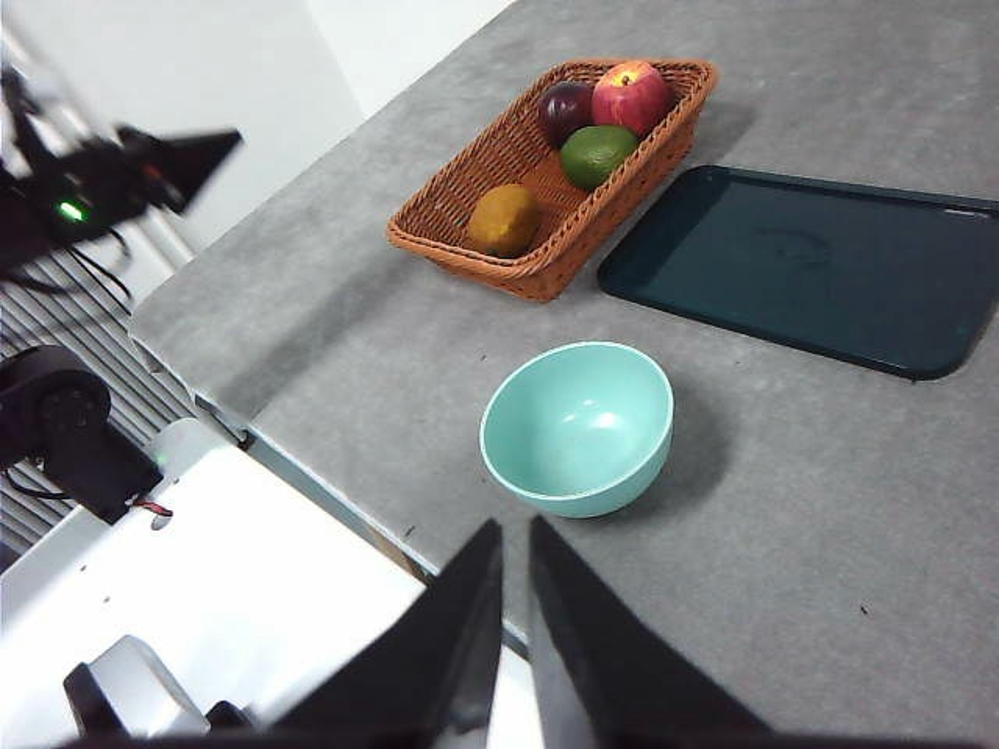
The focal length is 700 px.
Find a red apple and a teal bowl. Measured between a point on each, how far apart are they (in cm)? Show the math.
Red apple: pixel (632, 97), depth ≈ 61.0 cm
Teal bowl: pixel (578, 425), depth ≈ 47.5 cm
Gap in the image plane ≈ 28.0 cm
Depth gap = 61.0 - 47.5 = 13.5 cm
Distance = √(gap in the image plane² + depth gap²) = √(28.0² + 13.5²) = 31.1 cm
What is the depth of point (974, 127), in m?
0.544
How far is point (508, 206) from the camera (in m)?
0.595
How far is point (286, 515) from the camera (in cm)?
52.4
